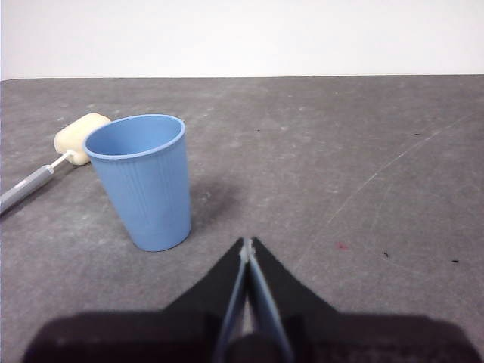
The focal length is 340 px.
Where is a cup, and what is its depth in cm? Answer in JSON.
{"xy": [156, 211], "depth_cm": 28.7}
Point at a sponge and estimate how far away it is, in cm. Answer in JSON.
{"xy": [69, 139], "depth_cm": 44.6}
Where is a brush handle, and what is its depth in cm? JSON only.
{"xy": [44, 173], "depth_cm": 41.5}
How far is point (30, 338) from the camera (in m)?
0.247
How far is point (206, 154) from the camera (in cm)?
47.0
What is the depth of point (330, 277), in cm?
27.2
